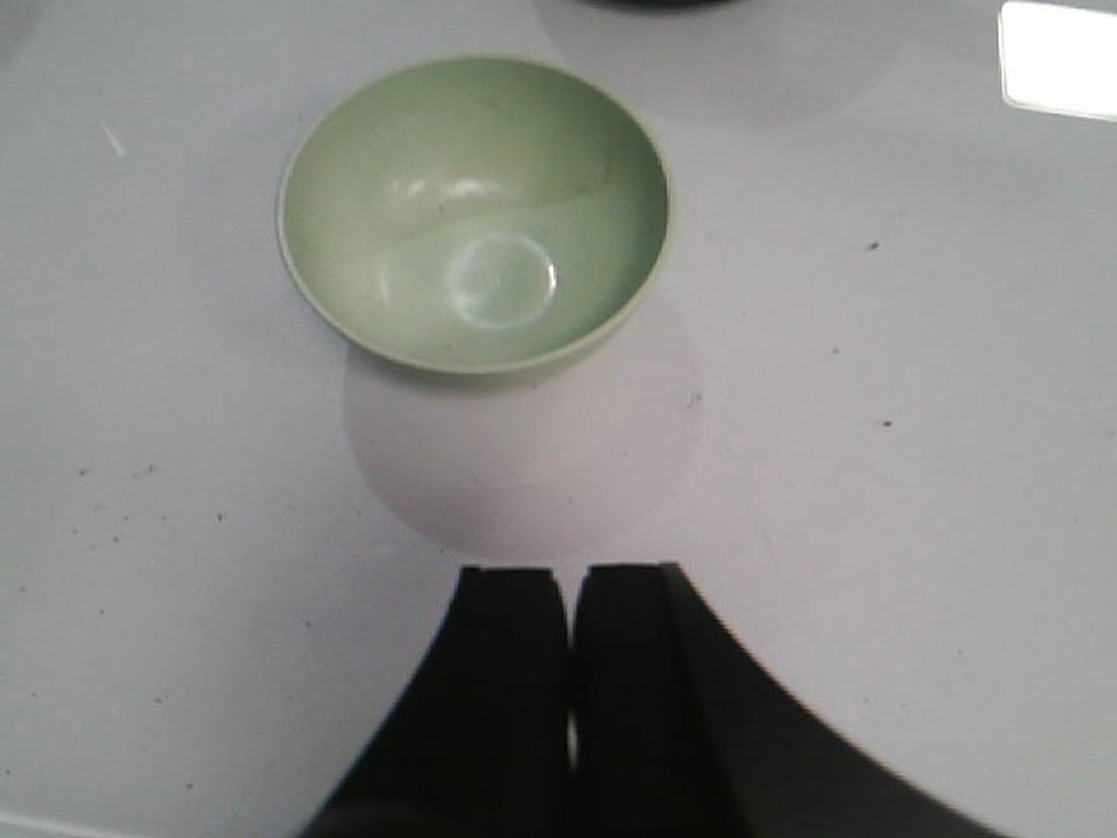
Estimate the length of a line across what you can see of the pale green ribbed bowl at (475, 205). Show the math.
Physical size ≈ 13.8 cm
Edges: (280, 215), (667, 215)
Size in pixels = 667 - 280 = 387 px
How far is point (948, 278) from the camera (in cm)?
35.7
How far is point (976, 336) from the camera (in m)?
0.346
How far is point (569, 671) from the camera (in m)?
0.093
